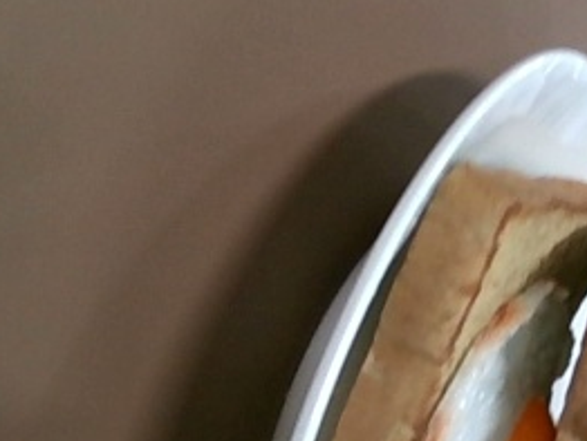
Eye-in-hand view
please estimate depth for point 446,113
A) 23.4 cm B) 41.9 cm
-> A
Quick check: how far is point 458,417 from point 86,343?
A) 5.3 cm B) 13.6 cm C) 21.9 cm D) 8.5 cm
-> D
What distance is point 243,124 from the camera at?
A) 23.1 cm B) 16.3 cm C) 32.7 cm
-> B
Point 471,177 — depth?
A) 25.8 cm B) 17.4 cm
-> B
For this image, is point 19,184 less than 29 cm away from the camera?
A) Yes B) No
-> A
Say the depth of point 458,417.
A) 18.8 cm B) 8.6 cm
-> A
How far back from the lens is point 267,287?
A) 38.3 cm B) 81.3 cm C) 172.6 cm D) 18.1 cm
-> D
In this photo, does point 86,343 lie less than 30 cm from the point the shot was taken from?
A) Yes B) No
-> A
